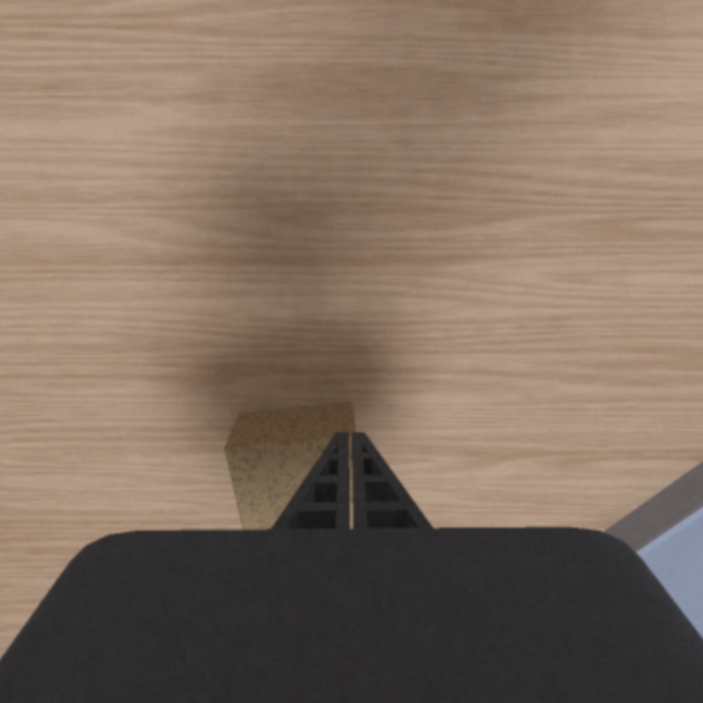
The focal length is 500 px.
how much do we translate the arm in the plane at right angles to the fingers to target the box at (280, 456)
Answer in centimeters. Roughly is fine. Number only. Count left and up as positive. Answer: (+3, -4)
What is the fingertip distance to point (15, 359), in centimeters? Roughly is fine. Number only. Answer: 18
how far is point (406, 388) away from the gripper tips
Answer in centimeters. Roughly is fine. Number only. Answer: 10
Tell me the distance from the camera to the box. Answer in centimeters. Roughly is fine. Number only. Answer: 22
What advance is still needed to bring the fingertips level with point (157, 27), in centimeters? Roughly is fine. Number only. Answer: 9
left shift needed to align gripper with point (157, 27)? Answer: Yes
